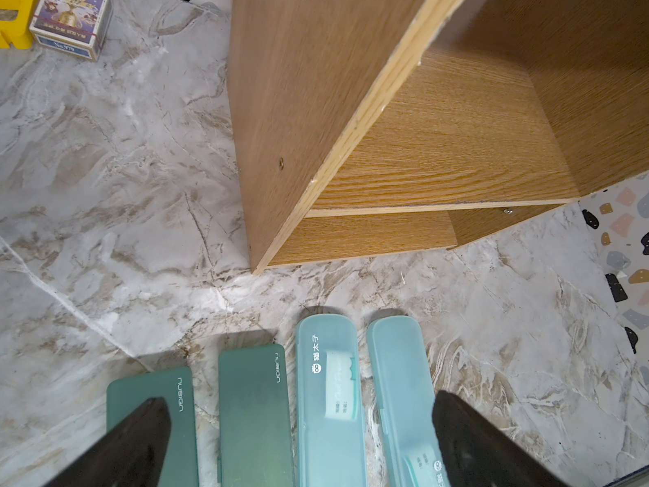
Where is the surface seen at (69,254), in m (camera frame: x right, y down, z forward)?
(-0.256, 0.010, 0.256)

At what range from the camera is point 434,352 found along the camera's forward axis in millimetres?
386

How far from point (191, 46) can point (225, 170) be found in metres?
0.183

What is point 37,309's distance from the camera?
233mm

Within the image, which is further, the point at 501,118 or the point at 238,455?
the point at 501,118

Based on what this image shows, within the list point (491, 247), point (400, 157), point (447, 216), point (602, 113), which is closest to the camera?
point (400, 157)

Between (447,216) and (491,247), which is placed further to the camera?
(491,247)

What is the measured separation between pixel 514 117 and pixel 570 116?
0.057 meters

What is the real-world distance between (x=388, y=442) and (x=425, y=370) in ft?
0.301

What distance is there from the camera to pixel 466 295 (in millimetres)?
438

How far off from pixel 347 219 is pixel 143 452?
0.316 m

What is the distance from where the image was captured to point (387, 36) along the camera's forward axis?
8.5cm

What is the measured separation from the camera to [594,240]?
2.173 ft

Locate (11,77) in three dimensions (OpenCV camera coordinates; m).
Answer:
(-0.344, -0.172, 0.281)

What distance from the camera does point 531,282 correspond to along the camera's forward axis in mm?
501

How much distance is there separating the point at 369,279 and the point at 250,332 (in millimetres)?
171

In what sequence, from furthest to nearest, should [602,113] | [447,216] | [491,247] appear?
1. [491,247]
2. [447,216]
3. [602,113]

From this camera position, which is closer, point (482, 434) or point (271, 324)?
point (482, 434)

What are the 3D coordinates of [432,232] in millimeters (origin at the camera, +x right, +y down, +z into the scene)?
(157, -14, 419)

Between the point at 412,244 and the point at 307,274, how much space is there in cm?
15.6

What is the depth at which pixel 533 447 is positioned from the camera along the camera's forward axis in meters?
0.403

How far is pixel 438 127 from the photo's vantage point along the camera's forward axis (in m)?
0.247

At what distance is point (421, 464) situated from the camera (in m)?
0.314
